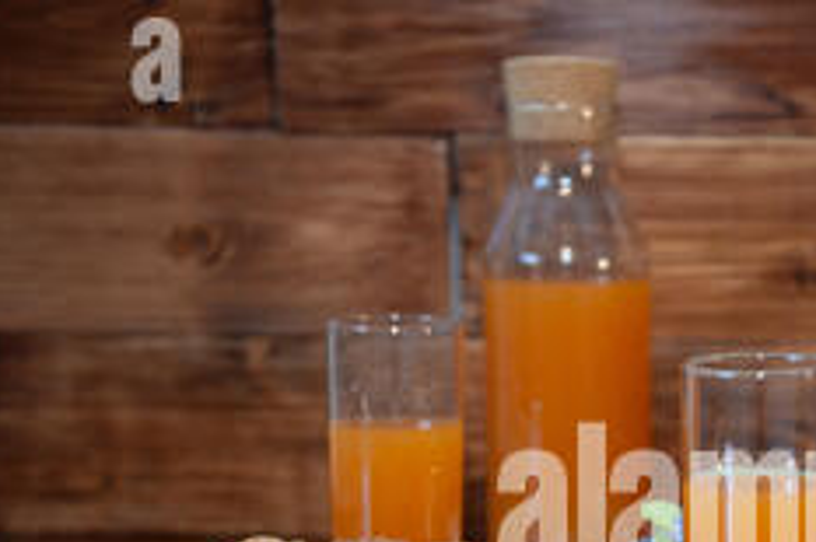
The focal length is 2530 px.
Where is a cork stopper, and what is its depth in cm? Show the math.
Position in the image: (562, 99)
Edge pixels: (506, 92), (614, 103)
Apparent size = sqrt((614 - 506)^2 + (103 - 92)^2) = 109 px
Actual size ≈ 4.9 cm
Depth = focal length * actual size / apparent size = 2530 * 4.9 / 109 = 113.7 cm
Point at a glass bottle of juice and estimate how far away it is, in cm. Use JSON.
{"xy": [562, 316], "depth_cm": 115.7}
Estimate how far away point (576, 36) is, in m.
1.241
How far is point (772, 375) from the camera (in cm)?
90.8
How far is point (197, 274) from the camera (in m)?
1.270
